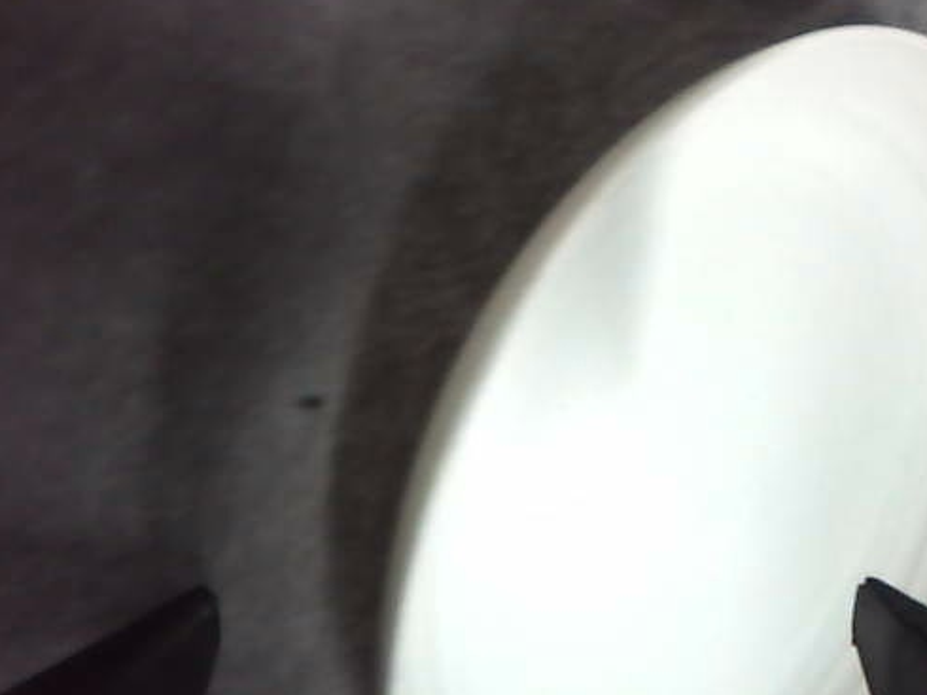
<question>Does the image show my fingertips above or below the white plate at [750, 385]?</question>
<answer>below</answer>
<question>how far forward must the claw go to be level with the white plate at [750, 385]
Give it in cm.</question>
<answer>8.0cm</answer>
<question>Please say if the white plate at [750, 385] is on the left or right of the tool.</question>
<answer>right</answer>
